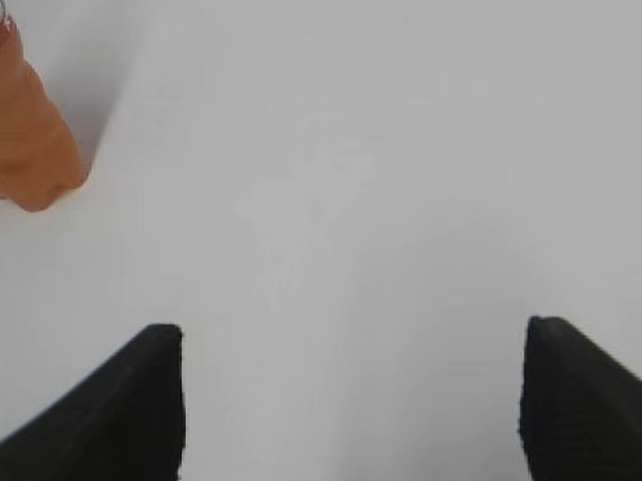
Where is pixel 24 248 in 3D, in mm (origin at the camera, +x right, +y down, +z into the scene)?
(-182, 5, 435)

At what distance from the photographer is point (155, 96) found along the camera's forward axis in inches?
19.98

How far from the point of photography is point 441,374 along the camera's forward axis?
0.37 meters

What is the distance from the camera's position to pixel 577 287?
393 mm

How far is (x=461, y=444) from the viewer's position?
347mm

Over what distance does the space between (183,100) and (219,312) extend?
0.18 m

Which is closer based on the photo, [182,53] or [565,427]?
[565,427]

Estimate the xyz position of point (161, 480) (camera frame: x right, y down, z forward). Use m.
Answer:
(-0.025, 0.037, 0.109)

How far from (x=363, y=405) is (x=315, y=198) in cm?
14.3

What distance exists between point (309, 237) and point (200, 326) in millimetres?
86

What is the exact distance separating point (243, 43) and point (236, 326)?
0.814 ft

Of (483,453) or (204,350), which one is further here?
(204,350)

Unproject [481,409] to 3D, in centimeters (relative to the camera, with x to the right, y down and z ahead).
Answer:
(8.5, 8.9, 35.6)

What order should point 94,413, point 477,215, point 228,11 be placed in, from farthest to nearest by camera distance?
point 228,11 > point 477,215 > point 94,413

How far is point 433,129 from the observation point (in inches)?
18.58

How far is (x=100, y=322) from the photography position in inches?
15.81

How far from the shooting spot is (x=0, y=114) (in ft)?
1.27

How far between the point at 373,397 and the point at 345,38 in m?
0.30

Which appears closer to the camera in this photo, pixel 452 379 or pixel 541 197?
pixel 452 379

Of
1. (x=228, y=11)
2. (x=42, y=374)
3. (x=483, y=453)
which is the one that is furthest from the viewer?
(x=228, y=11)

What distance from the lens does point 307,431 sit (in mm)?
357

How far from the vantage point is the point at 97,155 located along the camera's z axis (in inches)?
18.76

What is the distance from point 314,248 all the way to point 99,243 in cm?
13.4
